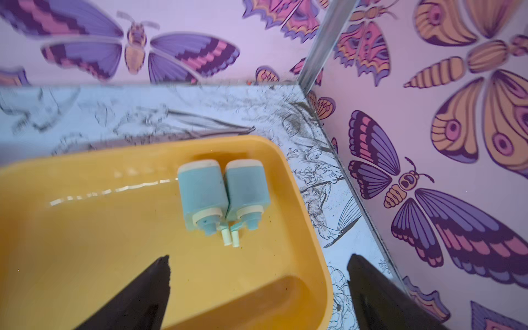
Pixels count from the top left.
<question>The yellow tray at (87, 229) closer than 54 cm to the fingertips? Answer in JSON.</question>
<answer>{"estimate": true}</answer>
